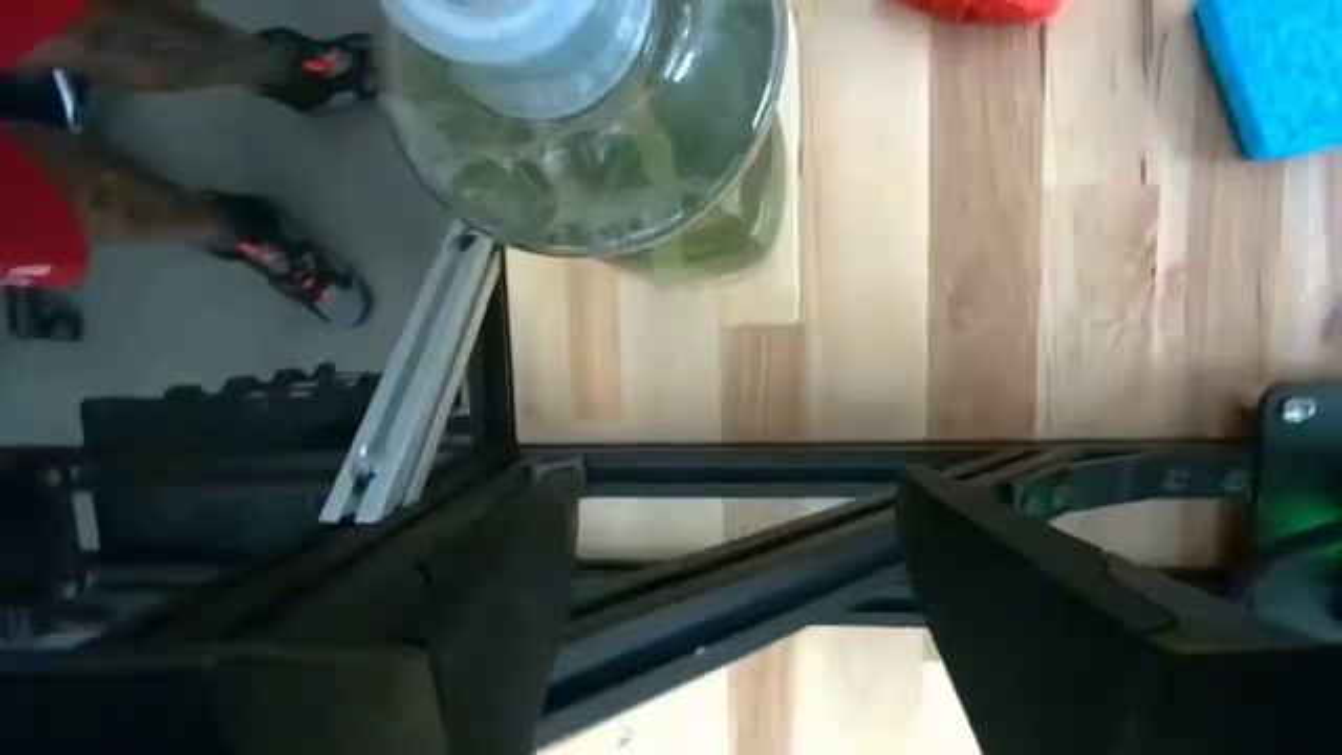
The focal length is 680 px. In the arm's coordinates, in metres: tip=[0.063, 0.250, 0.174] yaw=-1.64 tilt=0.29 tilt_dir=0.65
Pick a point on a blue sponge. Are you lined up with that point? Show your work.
Blue sponge: pixel (1269, 38)
Going straight down, the gripper lands at: (796, 358)
Gap right in the image ≈ 0.167 m
Gap up in the image ≈ 0.124 m
Image right, in the arm's axes = (cos(yaw), sin(yaw)) = (cos(-1.64), sin(-1.64)) = (-0.069, -0.998)
Image up, in the arm's axes = (-sin(yaw), cos(yaw)) = (0.998, -0.069)
Move = gap right * image right + gap up * image up = 0.167 * (-0.069, -0.998) + 0.124 * (0.998, -0.069) = (0.112, -0.175) m
Goal = tip + move = (0.063, 0.250) + (0.112, -0.175) = (0.175, 0.075) m
Length of the move = sqrt(0.112^2 + (-0.175)^2) = 0.208 m
Lined up (within 0.02 m)? 0.208 >= 0.02, so no
